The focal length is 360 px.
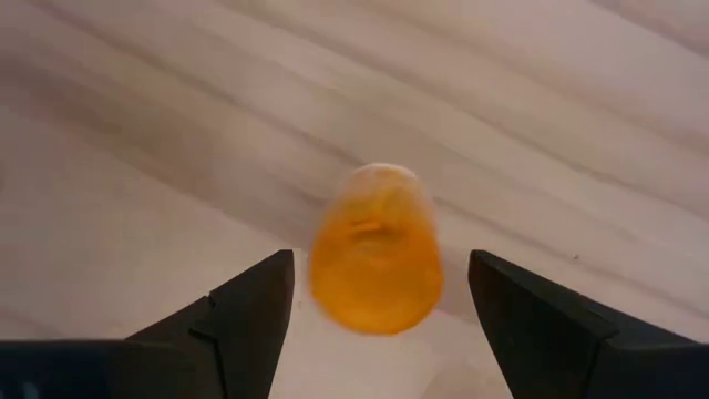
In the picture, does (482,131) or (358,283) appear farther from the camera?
(482,131)

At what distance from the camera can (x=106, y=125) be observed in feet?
0.568

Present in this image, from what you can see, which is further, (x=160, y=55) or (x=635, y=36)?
(x=160, y=55)

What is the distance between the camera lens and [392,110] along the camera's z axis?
0.516 feet

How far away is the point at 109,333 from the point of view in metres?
0.202

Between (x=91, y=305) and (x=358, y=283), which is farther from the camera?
(x=91, y=305)

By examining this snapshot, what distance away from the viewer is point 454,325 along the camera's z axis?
0.177 metres

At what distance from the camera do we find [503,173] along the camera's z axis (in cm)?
15.8

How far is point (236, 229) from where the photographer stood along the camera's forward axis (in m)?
0.179

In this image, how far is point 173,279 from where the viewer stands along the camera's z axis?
189 millimetres

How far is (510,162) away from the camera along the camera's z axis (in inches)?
6.18

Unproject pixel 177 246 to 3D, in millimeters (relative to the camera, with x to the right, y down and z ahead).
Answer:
(-89, 23, 184)

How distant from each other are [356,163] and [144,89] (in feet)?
0.345

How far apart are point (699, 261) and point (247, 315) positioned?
0.195m

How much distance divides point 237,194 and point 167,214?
0.040 m

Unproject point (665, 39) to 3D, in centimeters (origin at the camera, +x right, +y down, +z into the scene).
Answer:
(12.4, -6.4, 14.0)
